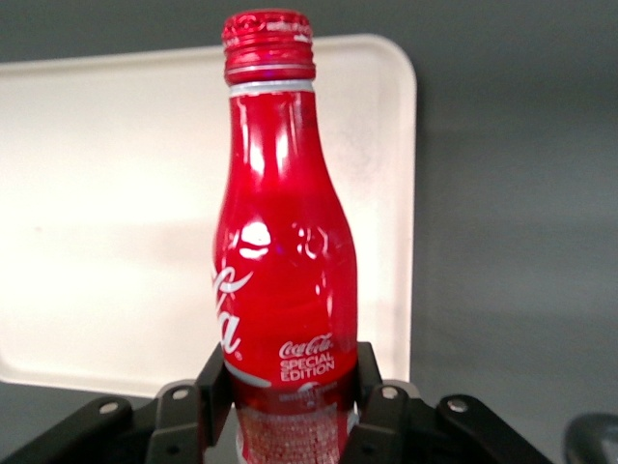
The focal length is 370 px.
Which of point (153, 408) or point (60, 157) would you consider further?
point (60, 157)

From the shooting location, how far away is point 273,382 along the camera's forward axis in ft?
0.374

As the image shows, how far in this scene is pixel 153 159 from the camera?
29.2cm

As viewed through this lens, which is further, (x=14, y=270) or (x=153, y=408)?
(x=14, y=270)

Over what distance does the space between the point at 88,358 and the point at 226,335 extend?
277 mm

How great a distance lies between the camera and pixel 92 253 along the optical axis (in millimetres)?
310

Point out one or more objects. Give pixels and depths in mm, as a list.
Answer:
- coke bottle (286,262): 106 mm

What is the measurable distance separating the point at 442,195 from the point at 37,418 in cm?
40.8

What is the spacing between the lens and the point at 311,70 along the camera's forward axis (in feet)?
0.353

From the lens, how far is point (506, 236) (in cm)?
25.5

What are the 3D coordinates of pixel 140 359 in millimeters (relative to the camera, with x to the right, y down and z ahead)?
(-146, 107, 313)

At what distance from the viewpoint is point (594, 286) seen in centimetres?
24.6

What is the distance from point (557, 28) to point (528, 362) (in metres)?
0.222

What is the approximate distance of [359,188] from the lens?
0.268 metres

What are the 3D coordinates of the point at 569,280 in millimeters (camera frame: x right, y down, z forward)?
(173, 33, 249)

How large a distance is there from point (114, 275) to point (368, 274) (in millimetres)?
210

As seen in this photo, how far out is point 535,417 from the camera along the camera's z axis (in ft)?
0.862

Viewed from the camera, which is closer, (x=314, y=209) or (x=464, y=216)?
(x=314, y=209)
